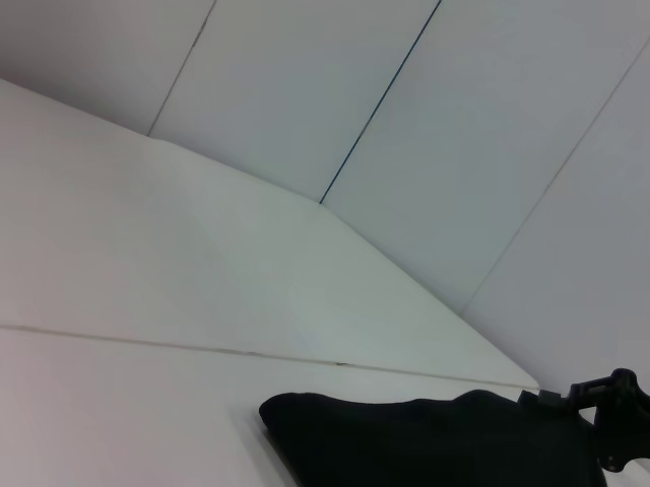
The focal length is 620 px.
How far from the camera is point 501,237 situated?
0.985m

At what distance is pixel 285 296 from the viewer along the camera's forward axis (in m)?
0.637

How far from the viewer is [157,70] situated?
36.31 inches

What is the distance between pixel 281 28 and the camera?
0.983 meters

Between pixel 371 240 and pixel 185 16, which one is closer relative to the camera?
pixel 185 16

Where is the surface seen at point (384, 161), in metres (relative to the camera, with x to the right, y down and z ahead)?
(0.123, -0.157, 1.137)

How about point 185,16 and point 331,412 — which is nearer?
point 331,412

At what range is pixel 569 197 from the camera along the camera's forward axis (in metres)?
0.926

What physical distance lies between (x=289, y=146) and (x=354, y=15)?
0.801 feet

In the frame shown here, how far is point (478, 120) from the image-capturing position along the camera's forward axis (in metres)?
1.031

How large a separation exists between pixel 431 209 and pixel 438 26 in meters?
0.323

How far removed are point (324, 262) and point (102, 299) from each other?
0.443 metres

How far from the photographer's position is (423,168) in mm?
1087

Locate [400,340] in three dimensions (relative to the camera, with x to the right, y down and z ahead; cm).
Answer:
(9.6, 10.9, 71.9)

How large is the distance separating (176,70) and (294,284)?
0.438 metres

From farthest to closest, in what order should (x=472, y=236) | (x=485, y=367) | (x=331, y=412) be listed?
(x=472, y=236) > (x=485, y=367) > (x=331, y=412)

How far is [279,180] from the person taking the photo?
1.135 meters

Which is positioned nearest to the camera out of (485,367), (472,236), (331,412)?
(331,412)

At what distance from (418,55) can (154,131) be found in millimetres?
486

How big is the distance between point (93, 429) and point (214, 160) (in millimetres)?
771

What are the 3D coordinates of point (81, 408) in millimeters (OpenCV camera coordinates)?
(-121, 83, 319)

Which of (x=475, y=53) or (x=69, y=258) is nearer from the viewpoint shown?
(x=69, y=258)

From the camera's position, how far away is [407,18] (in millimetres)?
1086
